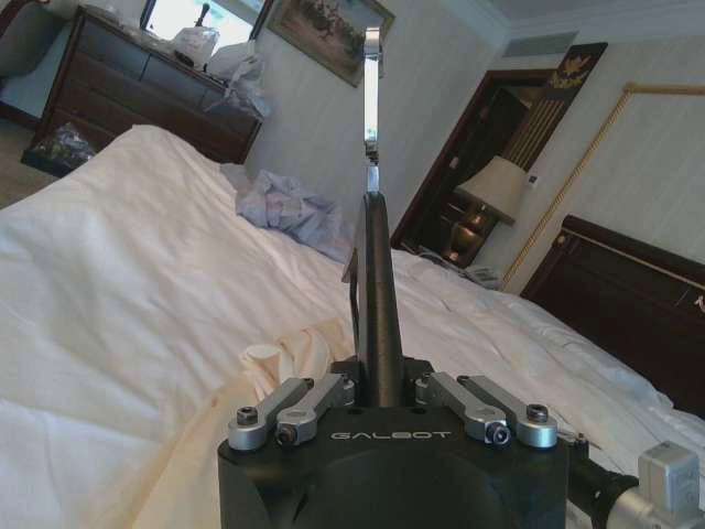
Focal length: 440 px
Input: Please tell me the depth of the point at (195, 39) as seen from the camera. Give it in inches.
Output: Approx. 107 inches
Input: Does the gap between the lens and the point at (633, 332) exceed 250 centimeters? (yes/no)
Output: No
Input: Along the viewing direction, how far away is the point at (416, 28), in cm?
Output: Approx. 339 centimeters
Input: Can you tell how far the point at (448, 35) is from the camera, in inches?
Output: Approx. 137 inches
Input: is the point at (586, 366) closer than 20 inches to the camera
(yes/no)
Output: No
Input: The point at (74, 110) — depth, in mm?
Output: Approx. 2530 millimeters
